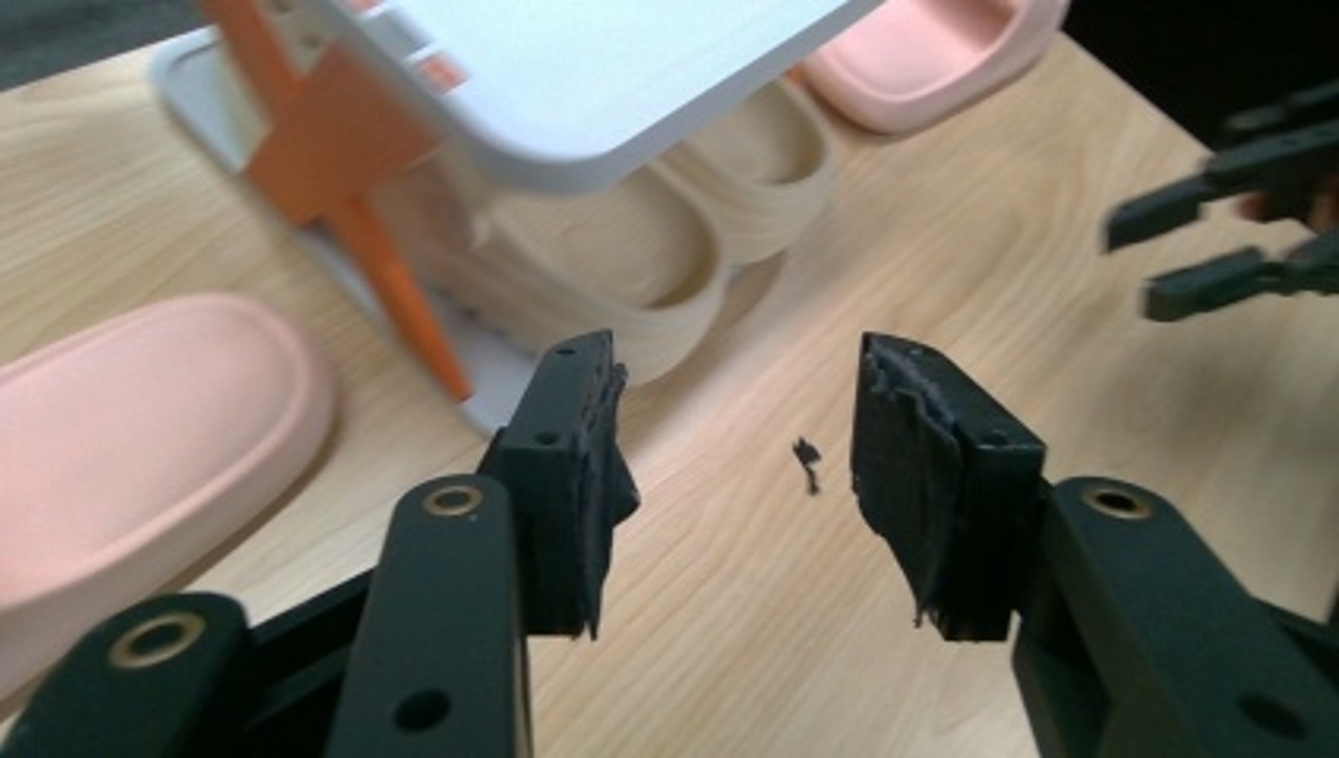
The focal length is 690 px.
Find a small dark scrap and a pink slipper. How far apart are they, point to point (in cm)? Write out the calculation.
Small dark scrap: at (806, 450), depth ≈ 31.8 cm
Pink slipper: at (165, 415), depth ≈ 23.4 cm
Difference in the image plane ≈ 23.7 cm
Depth difference = 31.8 − 23.4 = 8.4 cm
Distance = √(difference in the image plane² + depth difference²) = √(23.7² + 8.4²) = 25.1 cm
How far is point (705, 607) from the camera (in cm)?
27.6
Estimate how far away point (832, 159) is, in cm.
31.9
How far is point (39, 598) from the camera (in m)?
0.201
